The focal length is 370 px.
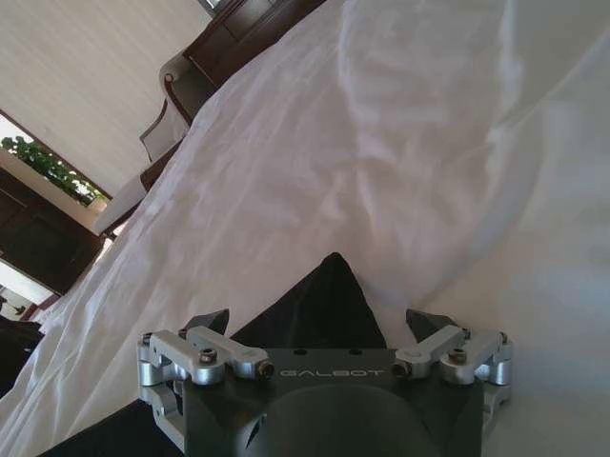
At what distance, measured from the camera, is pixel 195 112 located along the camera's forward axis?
2.86m

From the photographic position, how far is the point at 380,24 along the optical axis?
0.53m

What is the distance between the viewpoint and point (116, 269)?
57.3 centimetres

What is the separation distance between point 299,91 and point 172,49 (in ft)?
10.35

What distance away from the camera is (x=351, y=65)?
506 millimetres

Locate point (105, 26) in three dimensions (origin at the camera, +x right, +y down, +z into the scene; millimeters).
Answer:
(-1661, -1747, 3138)

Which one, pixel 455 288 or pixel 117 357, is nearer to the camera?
pixel 455 288

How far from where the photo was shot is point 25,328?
2.95 meters

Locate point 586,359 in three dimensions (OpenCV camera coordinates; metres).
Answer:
(0.095, 0.043, 0.123)

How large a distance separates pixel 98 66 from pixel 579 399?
407.9 centimetres

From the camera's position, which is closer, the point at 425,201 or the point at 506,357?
the point at 506,357

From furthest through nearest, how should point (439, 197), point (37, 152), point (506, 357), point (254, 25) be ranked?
point (37, 152), point (254, 25), point (439, 197), point (506, 357)

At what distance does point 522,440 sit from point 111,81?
4060 millimetres

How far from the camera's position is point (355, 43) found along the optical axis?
1.806 feet

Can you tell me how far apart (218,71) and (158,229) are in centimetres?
262.5

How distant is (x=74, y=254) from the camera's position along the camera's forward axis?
4.50 metres

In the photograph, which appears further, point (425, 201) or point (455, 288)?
point (425, 201)

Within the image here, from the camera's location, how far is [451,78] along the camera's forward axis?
0.33 metres

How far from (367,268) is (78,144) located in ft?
14.60

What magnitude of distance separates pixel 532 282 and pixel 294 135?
0.37 m

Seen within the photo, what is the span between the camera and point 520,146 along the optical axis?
0.21 m

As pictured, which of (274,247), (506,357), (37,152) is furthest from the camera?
(37,152)

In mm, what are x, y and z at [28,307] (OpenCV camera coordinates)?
(-3238, 899, 4387)
